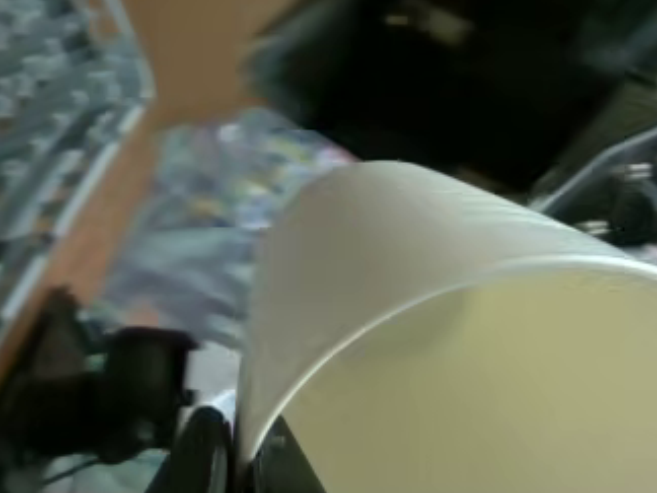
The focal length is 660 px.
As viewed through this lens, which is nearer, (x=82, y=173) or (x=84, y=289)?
(x=82, y=173)

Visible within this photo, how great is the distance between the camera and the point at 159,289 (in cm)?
114.5

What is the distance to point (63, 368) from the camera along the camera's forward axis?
58.8 cm

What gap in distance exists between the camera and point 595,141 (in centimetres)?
19.7

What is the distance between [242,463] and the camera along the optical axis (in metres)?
0.077

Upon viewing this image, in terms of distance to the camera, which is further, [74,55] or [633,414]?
[74,55]

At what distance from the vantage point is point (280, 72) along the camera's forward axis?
21.1cm

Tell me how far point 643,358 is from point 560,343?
1.8 centimetres

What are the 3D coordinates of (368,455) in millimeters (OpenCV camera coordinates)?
(8, 44, 146)

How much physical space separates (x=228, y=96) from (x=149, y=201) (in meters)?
0.231

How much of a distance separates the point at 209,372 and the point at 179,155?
582 mm

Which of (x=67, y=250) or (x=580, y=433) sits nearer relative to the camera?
(x=580, y=433)

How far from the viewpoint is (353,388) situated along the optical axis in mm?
154

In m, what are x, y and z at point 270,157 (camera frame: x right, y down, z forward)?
(-0.090, -0.136, 0.997)

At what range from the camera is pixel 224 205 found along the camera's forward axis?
104.9 cm

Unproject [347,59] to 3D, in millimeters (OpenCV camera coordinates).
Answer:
(7, -71, 251)

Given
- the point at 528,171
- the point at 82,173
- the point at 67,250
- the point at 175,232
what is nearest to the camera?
the point at 528,171

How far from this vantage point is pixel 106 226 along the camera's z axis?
29.89 inches

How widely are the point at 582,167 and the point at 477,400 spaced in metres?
0.082

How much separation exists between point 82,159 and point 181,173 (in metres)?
0.434

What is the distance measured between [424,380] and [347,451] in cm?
2.5

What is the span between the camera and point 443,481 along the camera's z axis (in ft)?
0.463

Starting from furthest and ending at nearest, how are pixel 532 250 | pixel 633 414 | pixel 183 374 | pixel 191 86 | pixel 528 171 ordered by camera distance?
pixel 191 86, pixel 183 374, pixel 528 171, pixel 633 414, pixel 532 250
